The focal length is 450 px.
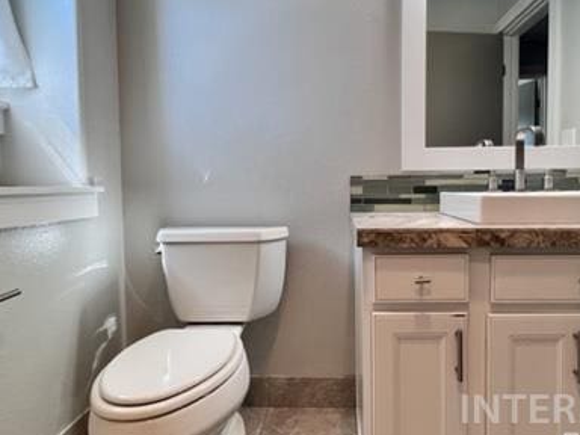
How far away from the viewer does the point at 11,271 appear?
1308 millimetres

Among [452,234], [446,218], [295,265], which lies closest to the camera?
[452,234]

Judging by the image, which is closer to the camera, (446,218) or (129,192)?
(446,218)

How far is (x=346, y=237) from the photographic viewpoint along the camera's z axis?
176 centimetres

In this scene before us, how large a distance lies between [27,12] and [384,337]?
158 cm

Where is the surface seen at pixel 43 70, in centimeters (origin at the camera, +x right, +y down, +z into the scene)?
(-83, -50, 159)

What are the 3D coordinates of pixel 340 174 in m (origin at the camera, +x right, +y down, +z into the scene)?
(0.20, -0.17, 1.74)

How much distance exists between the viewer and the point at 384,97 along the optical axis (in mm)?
1695

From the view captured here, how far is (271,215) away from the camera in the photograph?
1.78 metres

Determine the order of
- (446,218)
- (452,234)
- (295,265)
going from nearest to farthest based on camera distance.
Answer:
(452,234) → (446,218) → (295,265)

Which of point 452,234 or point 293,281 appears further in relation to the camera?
point 293,281

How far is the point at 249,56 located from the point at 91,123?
624 millimetres

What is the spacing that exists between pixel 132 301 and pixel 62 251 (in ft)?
1.45

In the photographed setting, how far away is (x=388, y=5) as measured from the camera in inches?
65.3

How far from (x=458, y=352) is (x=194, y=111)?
4.22 feet

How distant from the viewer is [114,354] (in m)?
1.80

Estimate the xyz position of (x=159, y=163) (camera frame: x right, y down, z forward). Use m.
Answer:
(-0.51, -0.21, 1.82)

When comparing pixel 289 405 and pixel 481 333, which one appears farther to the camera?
pixel 289 405

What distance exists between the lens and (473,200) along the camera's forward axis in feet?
4.04

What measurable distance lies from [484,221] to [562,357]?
406 mm

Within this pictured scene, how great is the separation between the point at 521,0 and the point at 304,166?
3.37ft

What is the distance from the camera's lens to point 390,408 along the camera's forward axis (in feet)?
3.89

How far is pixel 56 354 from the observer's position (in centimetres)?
149
